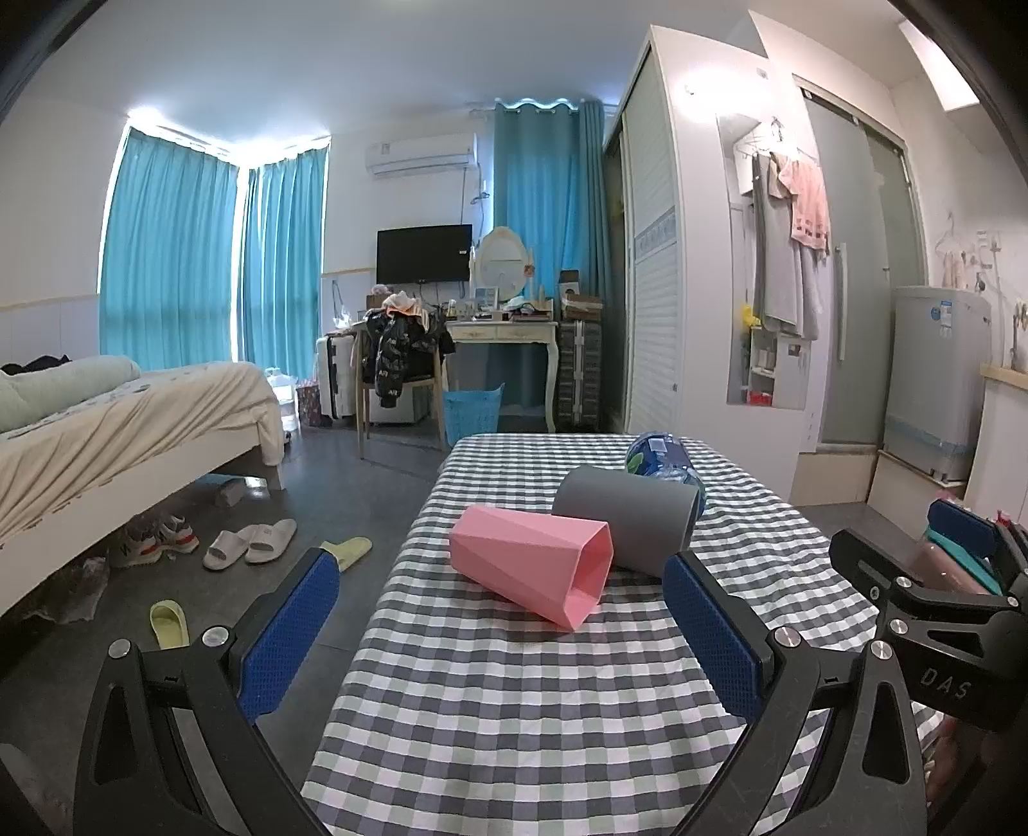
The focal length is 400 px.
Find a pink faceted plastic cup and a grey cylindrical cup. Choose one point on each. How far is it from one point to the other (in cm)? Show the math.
Pink faceted plastic cup: pixel (547, 564), depth: about 21.2 cm
Grey cylindrical cup: pixel (651, 515), depth: about 24.7 cm
Gap across the image: about 7.6 cm
Depth gap = 24.7 - 21.2 = 3.5 cm
Straight-line distance = sqrt(gap across the image^2 + depth gap^2) = sqrt(7.6^2 + 3.5^2) = 8.4 cm
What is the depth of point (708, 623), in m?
0.079
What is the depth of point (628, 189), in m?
1.776
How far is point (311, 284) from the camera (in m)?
2.924
